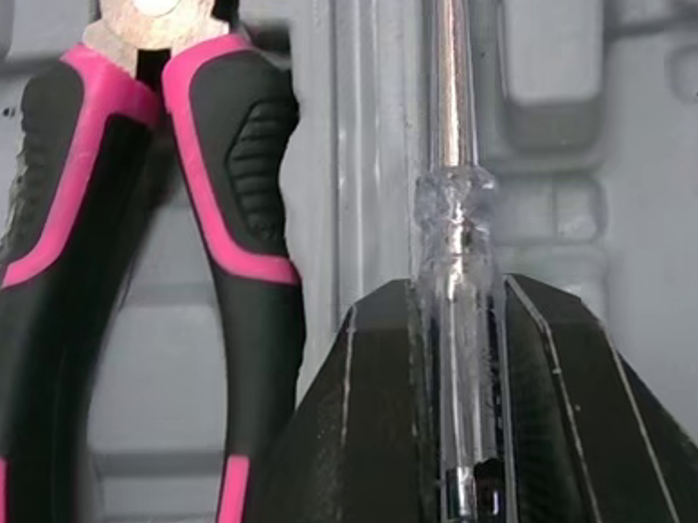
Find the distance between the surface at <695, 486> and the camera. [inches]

Close to 2.3 inches.

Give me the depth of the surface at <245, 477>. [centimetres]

11.4 centimetres or so.

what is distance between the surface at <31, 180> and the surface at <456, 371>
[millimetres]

approx 83 millimetres

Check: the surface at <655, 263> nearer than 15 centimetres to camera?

Yes.

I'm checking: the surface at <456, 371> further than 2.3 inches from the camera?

Yes.

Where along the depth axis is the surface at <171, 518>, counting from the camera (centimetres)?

It's roughly 13.1 centimetres from the lens.

